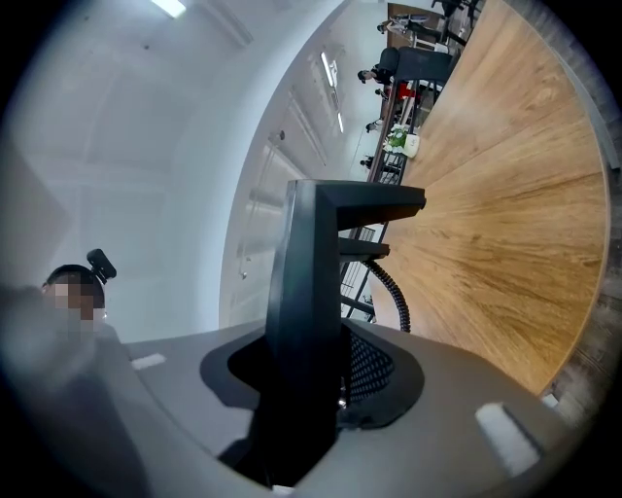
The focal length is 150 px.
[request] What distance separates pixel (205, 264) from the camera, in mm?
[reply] 1583
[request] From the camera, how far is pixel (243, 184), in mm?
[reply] 1391
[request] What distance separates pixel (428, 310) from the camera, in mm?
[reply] 244
